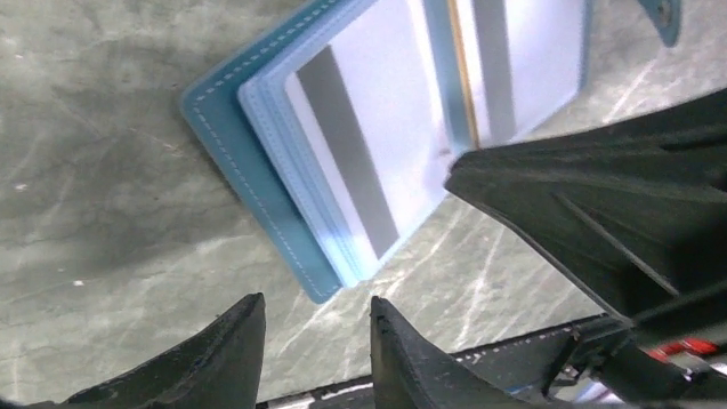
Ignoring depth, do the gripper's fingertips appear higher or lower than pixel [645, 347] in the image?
Higher.
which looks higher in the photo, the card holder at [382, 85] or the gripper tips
The card holder at [382, 85].
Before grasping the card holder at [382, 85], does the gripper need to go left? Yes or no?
No.
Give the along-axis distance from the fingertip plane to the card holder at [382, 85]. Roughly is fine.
5 cm.
